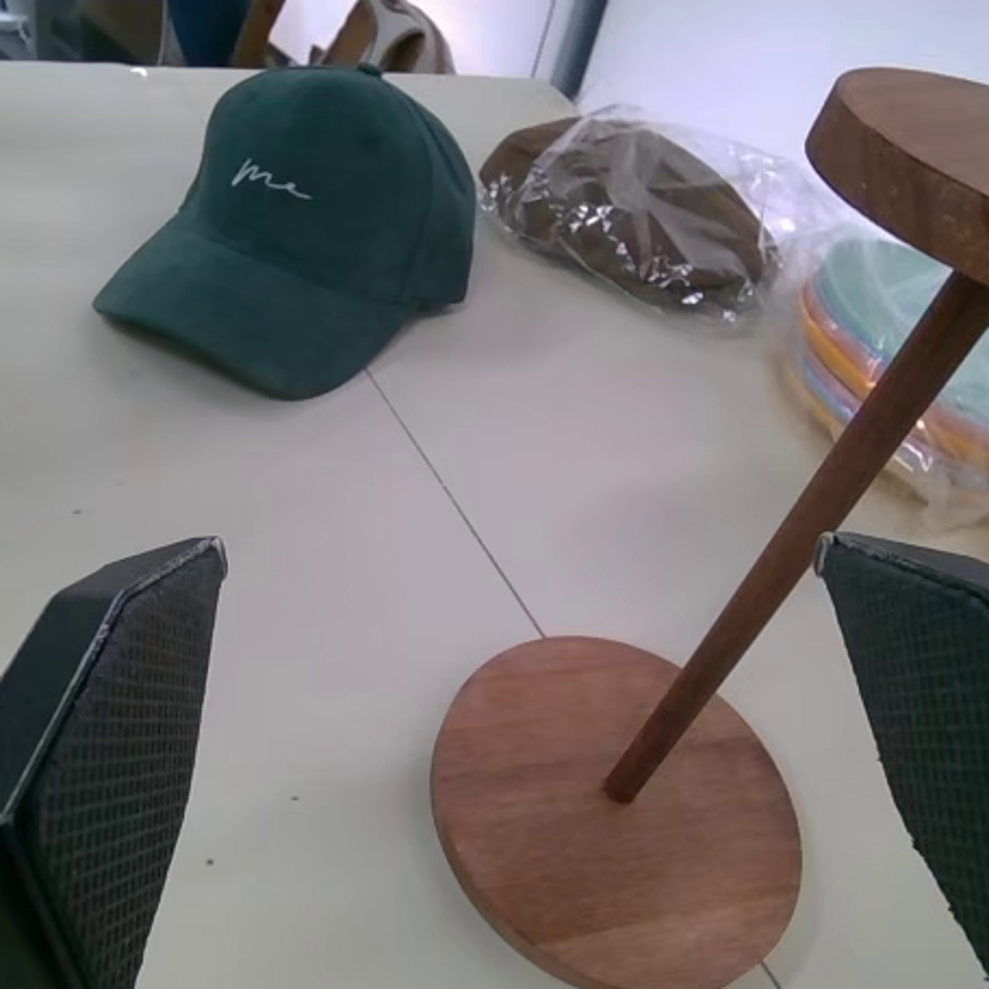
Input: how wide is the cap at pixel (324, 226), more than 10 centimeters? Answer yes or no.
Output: Yes
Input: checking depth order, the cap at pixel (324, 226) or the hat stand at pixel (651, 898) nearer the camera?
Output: hat stand
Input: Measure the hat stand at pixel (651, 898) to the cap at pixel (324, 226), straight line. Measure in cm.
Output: 37.8
